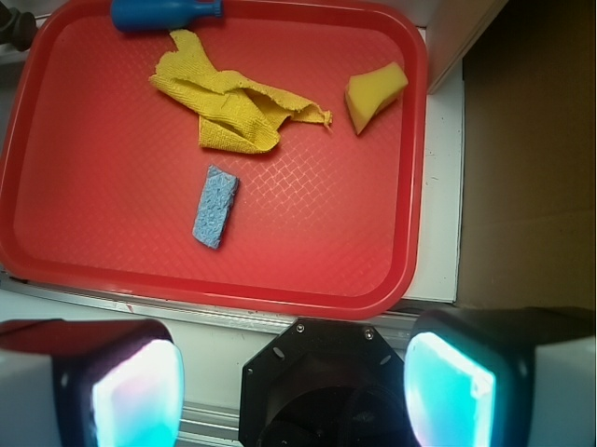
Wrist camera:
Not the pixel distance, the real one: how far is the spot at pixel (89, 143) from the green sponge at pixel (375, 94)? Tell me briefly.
roughly 11.0 inches
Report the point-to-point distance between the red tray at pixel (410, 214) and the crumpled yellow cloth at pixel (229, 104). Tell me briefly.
They're about 7.4 inches apart.
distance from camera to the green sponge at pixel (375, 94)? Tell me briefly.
The depth is 10.4 inches.
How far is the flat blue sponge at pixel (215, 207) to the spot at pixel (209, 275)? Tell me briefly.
It comes to 2.5 inches.
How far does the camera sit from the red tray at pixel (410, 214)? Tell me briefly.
10.8 inches or so.
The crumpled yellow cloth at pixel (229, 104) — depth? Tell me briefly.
It's 10.5 inches away.
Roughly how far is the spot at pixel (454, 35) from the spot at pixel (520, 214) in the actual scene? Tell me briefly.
Somewhere around 6.1 inches.
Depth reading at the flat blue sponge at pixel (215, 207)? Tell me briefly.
Its depth is about 10.7 inches.
